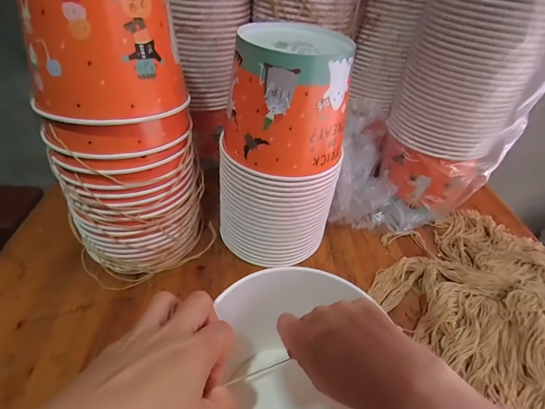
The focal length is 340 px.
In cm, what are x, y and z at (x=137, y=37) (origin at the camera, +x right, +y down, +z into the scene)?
(-12.7, -15.6, 31.3)

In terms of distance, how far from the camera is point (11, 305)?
1.351 feet

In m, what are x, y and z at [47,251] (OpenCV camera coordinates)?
(-0.320, 0.066, 0.475)

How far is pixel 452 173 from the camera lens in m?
0.52

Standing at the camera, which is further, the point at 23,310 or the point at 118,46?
the point at 23,310

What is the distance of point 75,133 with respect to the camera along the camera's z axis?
339 mm

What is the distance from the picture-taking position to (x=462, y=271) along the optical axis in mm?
479

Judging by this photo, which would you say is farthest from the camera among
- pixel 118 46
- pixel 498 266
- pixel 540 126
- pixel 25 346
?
pixel 540 126

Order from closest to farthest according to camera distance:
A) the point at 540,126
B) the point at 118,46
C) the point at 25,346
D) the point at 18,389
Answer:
the point at 118,46, the point at 18,389, the point at 25,346, the point at 540,126

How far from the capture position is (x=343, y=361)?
0.23 metres

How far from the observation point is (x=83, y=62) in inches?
11.92

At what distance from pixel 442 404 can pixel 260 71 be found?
31.2cm

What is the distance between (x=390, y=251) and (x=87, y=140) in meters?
0.45

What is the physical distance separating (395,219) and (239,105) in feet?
1.11

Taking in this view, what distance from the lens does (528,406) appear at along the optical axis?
348 millimetres

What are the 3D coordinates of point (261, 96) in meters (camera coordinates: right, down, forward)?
(-0.012, -0.113, 0.350)

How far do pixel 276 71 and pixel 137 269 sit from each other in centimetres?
31.9

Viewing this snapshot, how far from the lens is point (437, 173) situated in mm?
540

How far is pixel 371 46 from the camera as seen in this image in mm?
568

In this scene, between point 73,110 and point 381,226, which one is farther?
point 381,226

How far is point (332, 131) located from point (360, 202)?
7.81 inches

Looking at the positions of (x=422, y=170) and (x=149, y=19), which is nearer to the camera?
(x=149, y=19)

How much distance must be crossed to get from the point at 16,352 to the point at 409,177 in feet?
1.93
